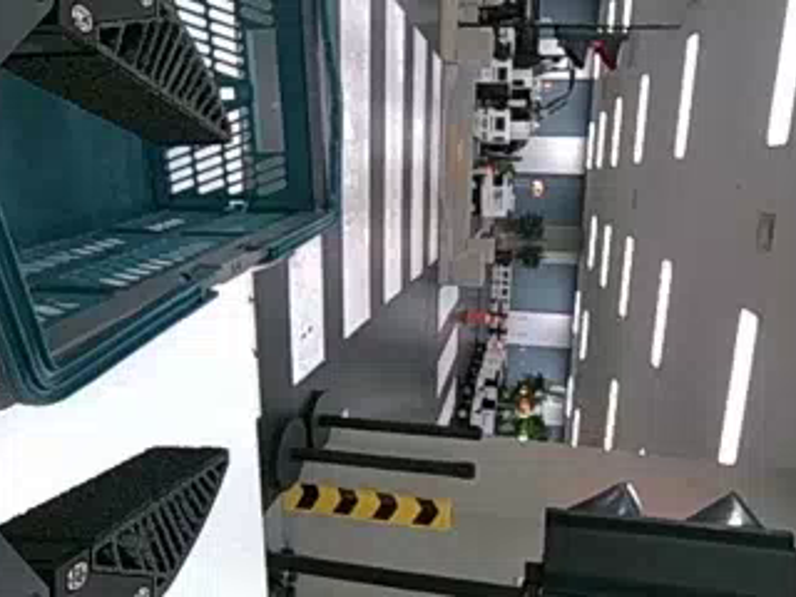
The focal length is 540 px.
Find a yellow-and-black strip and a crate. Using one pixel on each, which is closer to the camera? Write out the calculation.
Yellow-and-black strip: at (359, 503), depth: about 245.7 cm
Crate: at (128, 222), depth: about 39.9 cm
Compare the depths: 39.9 < 245.7
Closer: crate
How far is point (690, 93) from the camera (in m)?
5.63
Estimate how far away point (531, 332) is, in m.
13.65
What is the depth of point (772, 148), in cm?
369.7
